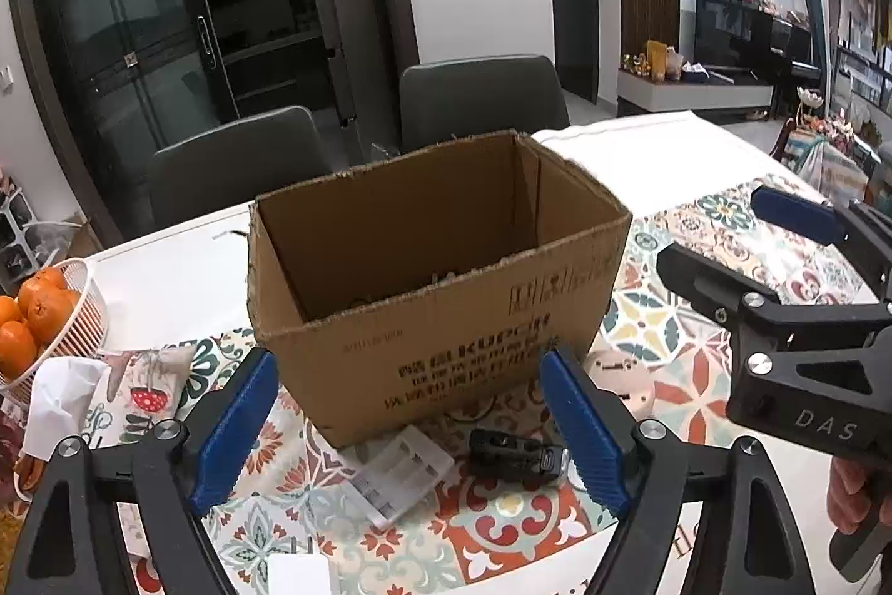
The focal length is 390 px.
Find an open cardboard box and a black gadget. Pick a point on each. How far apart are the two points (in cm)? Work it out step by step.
Open cardboard box: at (445, 325), depth ≈ 20.6 cm
Black gadget: at (514, 453), depth ≈ 20.9 cm
Offset across the image ≈ 9.7 cm
Depth offset = 20.9 - 20.6 = 0.3 cm
Straight-line distance = √(offset across the image² + depth offset²) = √(9.7² + 0.3²) = 9.7 cm
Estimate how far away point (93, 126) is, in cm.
115.9
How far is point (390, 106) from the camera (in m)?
1.593
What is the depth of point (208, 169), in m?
0.633
